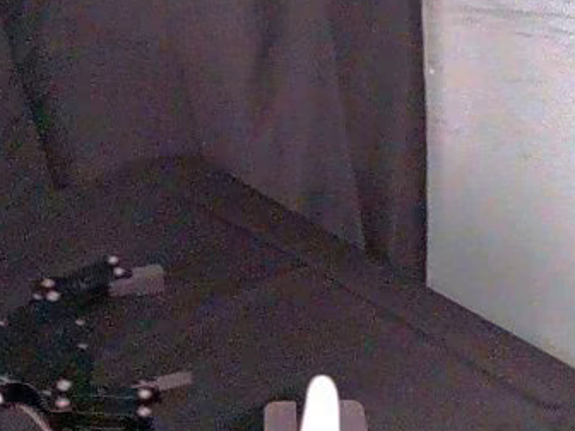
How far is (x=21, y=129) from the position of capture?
30.24 inches

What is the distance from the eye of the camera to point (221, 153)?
35.46 inches

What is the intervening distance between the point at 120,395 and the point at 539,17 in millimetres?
606

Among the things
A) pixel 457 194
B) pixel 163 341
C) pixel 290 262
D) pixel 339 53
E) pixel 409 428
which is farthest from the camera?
pixel 457 194

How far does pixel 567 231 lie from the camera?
2.665 feet

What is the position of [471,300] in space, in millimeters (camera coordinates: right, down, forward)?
(264, 121, 989)

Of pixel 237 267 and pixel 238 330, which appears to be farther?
pixel 237 267

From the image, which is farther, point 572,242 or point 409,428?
point 572,242

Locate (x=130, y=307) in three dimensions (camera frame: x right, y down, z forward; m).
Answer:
(-0.140, 0.081, 0.602)

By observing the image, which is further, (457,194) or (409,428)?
(457,194)

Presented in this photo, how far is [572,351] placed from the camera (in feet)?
2.879

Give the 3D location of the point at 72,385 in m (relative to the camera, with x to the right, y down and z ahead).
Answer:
(-0.114, 0.090, 0.361)

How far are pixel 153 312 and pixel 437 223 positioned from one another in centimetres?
51.8

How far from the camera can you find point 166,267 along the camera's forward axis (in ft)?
2.147

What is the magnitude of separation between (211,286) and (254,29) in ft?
1.195

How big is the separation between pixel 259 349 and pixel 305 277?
101mm

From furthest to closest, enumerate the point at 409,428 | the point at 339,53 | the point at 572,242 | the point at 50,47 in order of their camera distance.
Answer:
1. the point at 339,53
2. the point at 572,242
3. the point at 50,47
4. the point at 409,428

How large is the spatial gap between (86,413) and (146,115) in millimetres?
547

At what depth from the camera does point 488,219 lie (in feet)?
2.962

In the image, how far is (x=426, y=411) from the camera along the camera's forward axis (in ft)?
1.541

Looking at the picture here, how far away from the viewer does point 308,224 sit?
697mm

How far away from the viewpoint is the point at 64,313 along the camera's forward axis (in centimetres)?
39.2

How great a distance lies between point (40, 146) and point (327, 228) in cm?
41.3
